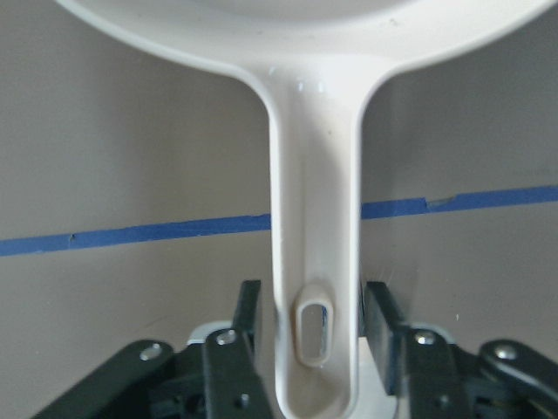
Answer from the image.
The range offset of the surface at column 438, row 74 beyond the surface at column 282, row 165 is 0.04 m.
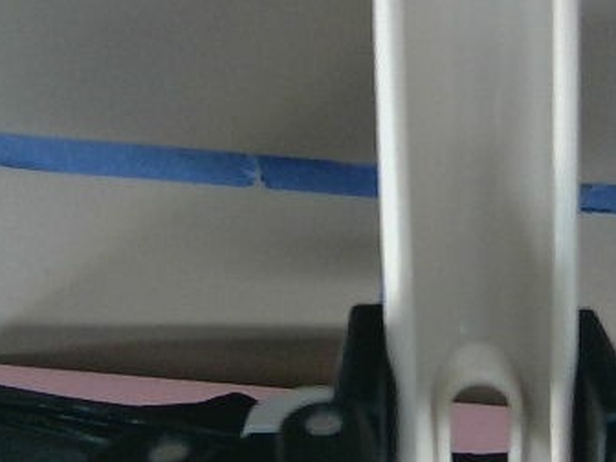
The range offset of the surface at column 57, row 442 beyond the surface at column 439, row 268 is 0.07 m.
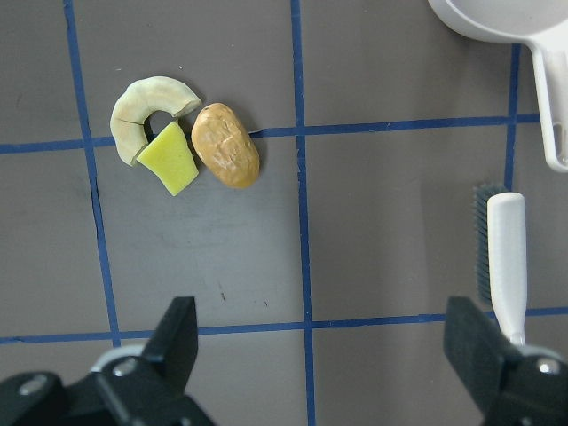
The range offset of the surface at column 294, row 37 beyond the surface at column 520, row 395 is 0.35 m.
